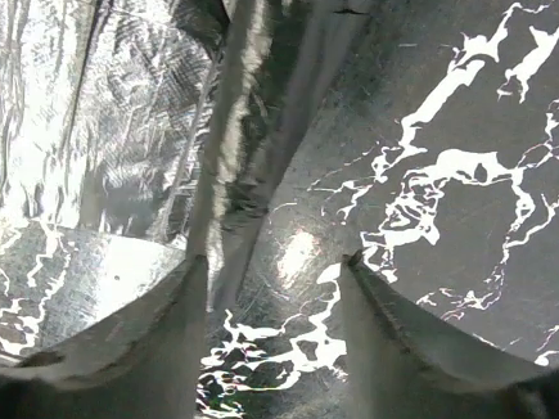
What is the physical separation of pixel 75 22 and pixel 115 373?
113mm

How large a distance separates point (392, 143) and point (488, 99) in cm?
3.1

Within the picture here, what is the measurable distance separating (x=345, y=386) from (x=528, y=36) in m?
0.186

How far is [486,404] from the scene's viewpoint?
0.047 metres

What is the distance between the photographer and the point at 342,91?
15.1cm

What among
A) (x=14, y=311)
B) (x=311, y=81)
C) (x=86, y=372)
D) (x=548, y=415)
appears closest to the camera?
(x=548, y=415)

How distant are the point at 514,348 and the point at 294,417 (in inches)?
4.93

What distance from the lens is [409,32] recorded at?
0.453 feet

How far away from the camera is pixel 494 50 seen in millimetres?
139

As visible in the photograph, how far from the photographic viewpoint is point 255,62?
4.69 inches

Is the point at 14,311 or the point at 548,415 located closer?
the point at 548,415

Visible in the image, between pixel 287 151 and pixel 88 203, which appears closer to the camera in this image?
pixel 287 151

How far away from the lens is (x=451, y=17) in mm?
134

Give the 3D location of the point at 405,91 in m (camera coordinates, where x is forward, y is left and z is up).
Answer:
(0.150, -0.038, 0.035)

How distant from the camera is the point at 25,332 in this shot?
25.0 centimetres

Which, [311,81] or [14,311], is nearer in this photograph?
[311,81]

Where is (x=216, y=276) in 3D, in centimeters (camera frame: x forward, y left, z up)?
(17.4, 2.2, -2.3)

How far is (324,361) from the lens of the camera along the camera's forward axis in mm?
246

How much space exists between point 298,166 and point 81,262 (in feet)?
0.346

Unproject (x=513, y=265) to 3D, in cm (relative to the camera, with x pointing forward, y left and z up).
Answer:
(19.3, -9.0, -2.2)

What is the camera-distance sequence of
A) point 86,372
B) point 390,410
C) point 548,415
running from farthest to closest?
point 390,410 → point 86,372 → point 548,415

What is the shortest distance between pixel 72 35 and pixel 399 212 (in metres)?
0.121

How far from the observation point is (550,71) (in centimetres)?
14.2
